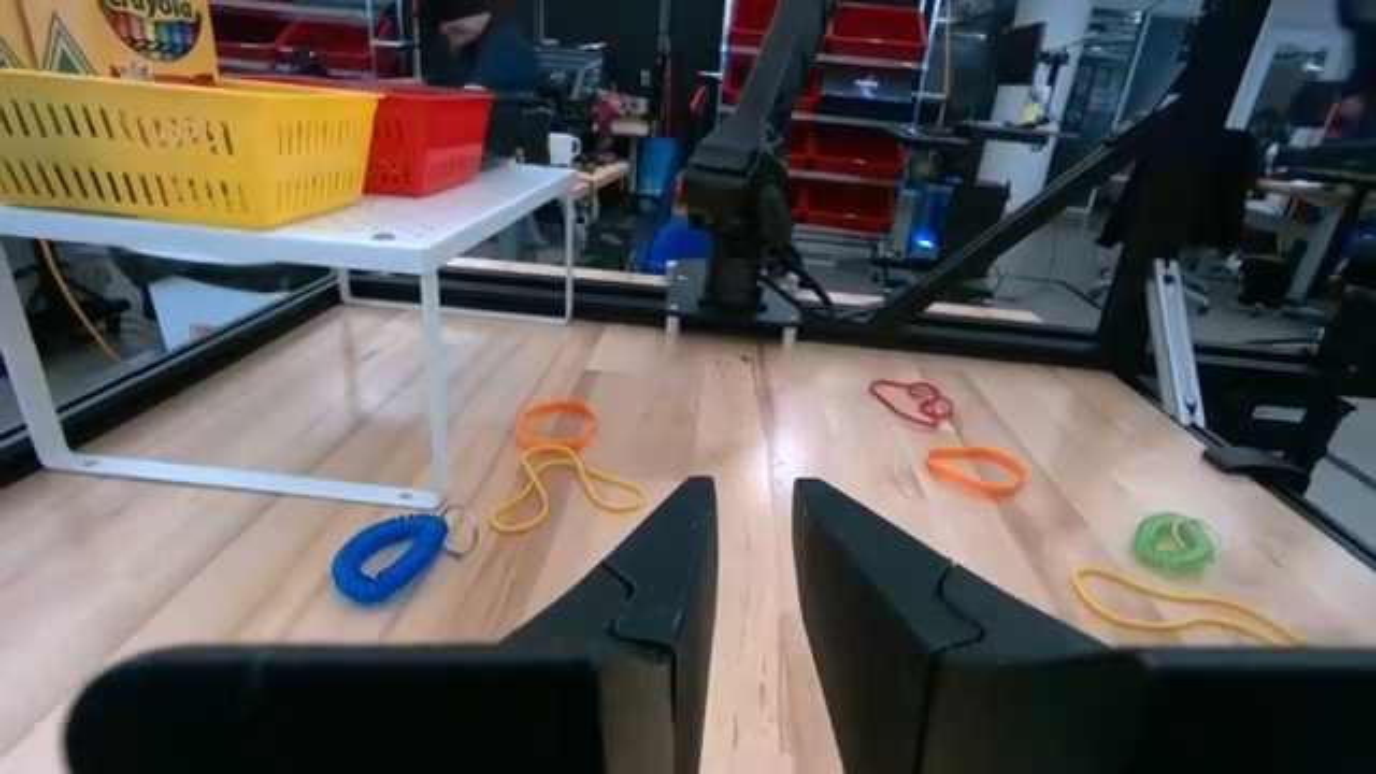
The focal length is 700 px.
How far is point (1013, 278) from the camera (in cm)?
389.7
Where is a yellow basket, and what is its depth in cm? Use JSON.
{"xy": [241, 153], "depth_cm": 28.2}
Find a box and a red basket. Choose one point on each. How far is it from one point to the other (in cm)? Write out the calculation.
Box: pixel (117, 39), depth ≈ 28.7 cm
Red basket: pixel (852, 151), depth ≈ 367.8 cm
Gap in the image plane ≈ 156.4 cm
Depth gap = 367.8 - 28.7 = 339.1 cm
Total distance = √(gap in the image plane² + depth gap²) = √(156.4² + 339.1²) = 373.4 cm
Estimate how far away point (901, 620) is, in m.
0.064
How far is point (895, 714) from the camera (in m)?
0.066
